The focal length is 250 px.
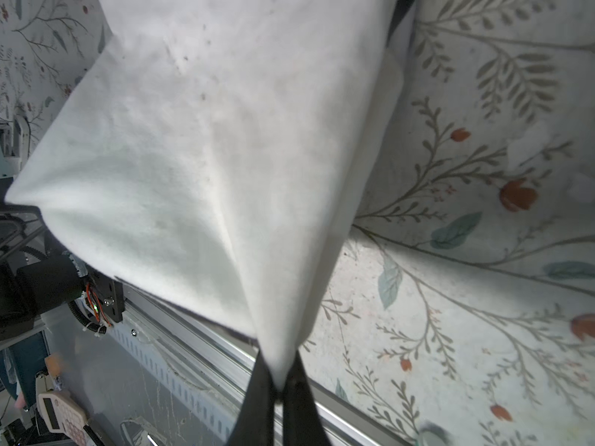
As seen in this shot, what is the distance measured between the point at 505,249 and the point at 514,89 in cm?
6.1

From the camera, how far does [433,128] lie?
0.12 m

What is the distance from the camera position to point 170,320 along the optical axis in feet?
0.88

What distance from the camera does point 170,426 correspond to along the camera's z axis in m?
0.33

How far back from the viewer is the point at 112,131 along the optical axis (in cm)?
13.1

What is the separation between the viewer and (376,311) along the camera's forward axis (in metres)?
0.15

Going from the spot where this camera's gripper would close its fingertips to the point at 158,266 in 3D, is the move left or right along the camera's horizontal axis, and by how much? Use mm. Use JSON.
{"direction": "left", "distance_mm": 47}

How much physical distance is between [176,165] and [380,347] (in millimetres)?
149

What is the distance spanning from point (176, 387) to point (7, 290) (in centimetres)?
21.9

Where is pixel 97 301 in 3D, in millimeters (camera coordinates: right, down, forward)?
(-277, 102, 328)

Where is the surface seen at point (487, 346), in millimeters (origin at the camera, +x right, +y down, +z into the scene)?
(92, 56, 129)

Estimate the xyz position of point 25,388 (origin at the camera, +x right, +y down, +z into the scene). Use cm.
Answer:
(-68.0, 38.8, 58.7)

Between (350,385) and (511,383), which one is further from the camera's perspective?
(350,385)

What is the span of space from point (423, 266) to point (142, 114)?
0.17m

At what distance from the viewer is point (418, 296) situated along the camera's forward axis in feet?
0.45

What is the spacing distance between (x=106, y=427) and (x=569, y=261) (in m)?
0.72

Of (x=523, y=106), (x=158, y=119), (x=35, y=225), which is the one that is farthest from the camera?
(x=35, y=225)

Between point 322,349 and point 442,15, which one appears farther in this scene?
point 322,349

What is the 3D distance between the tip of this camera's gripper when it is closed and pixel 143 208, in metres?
0.08

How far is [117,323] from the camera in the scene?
0.33m

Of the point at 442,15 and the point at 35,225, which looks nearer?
the point at 442,15

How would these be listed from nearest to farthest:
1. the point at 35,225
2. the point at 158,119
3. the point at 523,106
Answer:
the point at 523,106, the point at 158,119, the point at 35,225

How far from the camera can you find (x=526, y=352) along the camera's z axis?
12.3cm

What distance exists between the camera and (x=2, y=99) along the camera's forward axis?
36.0 centimetres

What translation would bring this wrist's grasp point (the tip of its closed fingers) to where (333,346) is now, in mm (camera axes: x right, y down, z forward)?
(31, 30, 78)

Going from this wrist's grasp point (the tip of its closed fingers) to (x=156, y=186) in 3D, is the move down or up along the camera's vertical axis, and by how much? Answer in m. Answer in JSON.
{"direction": "up", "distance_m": 0.064}

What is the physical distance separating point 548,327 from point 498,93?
3.77 inches
